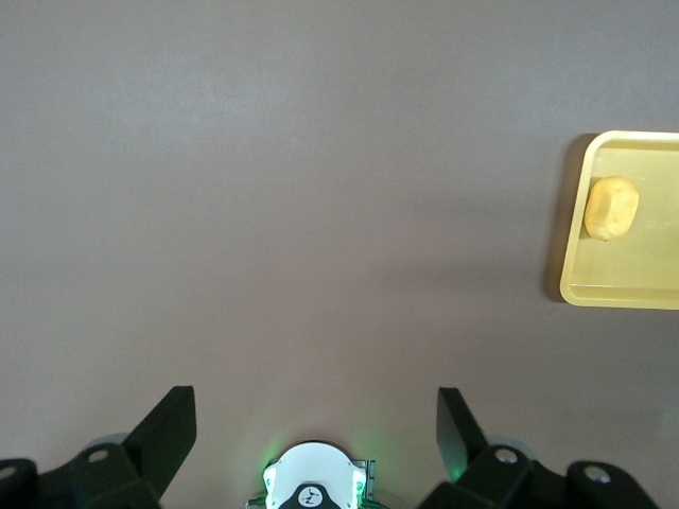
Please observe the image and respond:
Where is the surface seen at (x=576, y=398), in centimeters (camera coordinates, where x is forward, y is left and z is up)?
(69.9, -40.1, -23.9)

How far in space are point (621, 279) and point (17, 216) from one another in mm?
966

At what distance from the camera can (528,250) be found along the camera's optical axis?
2.090ft

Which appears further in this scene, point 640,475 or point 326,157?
point 640,475

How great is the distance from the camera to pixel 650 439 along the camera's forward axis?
0.715m

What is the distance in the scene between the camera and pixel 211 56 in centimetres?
58.1

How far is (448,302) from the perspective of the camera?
66.4 cm

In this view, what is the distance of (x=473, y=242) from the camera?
2.089 feet

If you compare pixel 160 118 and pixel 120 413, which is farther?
pixel 120 413

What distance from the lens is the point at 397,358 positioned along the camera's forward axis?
0.694 meters

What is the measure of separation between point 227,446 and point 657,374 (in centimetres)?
75.9

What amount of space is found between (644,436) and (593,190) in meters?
0.457

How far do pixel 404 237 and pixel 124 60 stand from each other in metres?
0.484

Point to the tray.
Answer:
(637, 282)

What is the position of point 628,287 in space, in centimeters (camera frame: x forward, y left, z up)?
(64.5, -45.2, -4.6)

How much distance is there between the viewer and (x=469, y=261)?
2.115 feet

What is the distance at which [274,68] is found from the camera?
1.910 feet

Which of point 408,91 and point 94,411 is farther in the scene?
point 94,411

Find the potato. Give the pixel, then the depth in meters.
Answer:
(611,209), 0.584 meters
